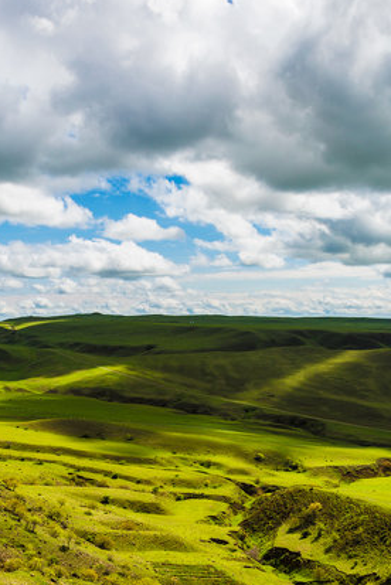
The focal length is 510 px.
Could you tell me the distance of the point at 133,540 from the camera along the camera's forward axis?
72398 mm

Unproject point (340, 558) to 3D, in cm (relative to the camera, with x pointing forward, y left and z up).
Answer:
(7474, -2202, -4138)

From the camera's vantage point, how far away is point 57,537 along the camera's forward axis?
5659 cm

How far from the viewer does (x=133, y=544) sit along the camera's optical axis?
7142 centimetres

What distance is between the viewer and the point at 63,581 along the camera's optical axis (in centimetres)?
4428

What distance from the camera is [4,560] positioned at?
42284mm

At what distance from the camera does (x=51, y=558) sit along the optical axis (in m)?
49.5

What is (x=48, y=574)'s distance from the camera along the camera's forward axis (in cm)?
4385

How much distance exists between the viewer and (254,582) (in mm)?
66769

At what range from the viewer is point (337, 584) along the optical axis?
6929 centimetres

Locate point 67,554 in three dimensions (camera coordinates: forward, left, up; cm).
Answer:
(5218, 1452, -3012)
